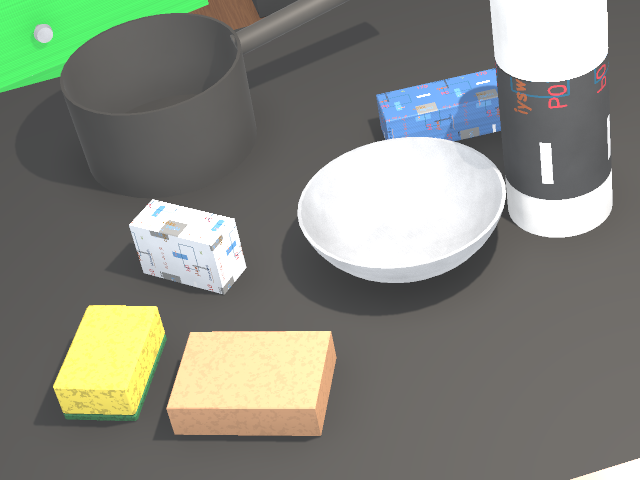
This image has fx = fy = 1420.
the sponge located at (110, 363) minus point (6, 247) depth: -19.5 cm
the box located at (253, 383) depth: 105.6 cm
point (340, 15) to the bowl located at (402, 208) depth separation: 27.5 cm
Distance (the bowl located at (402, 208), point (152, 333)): 25.2 cm
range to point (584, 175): 113.8 cm
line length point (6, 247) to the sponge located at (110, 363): 24.7 cm
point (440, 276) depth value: 116.1 cm
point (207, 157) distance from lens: 128.9 cm
